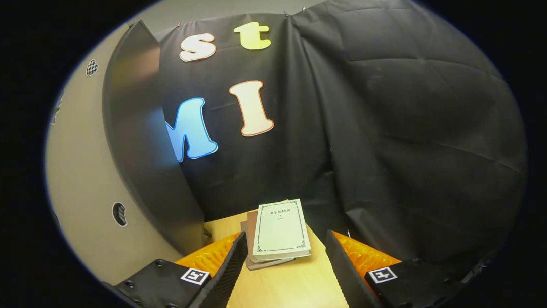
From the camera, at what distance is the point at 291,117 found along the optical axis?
81.1 centimetres

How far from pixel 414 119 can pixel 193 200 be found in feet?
2.93

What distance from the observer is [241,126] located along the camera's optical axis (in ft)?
2.51

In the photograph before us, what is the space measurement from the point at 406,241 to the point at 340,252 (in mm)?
747

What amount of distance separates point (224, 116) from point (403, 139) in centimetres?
77.2

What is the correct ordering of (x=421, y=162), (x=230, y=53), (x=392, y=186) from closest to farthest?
(x=421, y=162)
(x=392, y=186)
(x=230, y=53)

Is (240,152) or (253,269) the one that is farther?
(240,152)

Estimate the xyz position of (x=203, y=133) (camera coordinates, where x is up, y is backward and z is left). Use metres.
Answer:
(0.109, -0.692, 0.322)

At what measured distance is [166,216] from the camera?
29.9cm

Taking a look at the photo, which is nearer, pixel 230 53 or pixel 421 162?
pixel 421 162

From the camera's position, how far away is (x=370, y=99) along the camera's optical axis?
54.4cm

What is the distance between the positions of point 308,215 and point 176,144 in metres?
0.83

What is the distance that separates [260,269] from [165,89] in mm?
932

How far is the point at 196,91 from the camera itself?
65.3cm

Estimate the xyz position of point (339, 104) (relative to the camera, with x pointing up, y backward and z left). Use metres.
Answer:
(0.265, -0.662, -0.297)

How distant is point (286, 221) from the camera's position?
475mm

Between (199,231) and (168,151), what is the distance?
1.070 ft

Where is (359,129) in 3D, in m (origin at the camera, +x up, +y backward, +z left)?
(0.128, -0.622, -0.367)

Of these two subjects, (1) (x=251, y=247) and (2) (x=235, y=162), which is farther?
(2) (x=235, y=162)

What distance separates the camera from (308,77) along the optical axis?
74.2 centimetres

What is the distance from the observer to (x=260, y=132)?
0.80m

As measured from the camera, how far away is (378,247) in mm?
523

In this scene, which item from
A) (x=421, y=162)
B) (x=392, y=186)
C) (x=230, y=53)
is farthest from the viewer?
(x=230, y=53)
